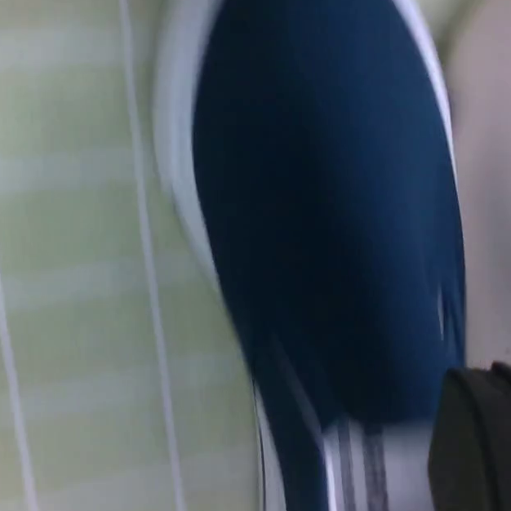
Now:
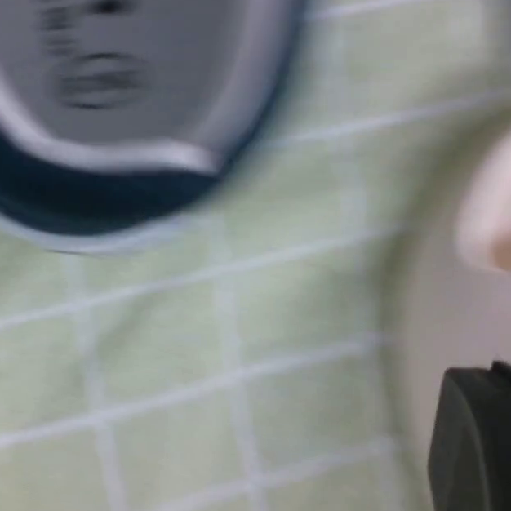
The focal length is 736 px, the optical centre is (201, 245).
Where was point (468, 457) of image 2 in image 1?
on the gripper
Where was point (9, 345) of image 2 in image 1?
[50, 83]
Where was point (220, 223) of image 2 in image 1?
out of view
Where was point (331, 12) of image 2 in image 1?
out of view
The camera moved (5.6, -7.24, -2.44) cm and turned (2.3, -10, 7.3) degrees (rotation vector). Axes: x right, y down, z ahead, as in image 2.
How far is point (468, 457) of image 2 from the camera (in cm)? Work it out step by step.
Same point in image 1: it moves with the camera, so can't triangulate
Estimated depth ~ 9.9 cm
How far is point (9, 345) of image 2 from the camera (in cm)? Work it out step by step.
Same point in image 1: (50, 83)
Lens distortion: small
With the camera's turn undone = (50, 83) rotated by (-2.3, 10, -7.3) degrees = (164, 129)
Shift in y = 129 - 345 = -216 px
Pixels from centre = 129 - 245 = -116 px
Depth = (focal length * move down - pixels from centre * move ahead) / shift = (736 * (-7.24) - (-116) * (-2.44)) / (-216) = (-5328.64 - 283.04) / (-216) = -5611.68 / (-216) = 26.0 cm
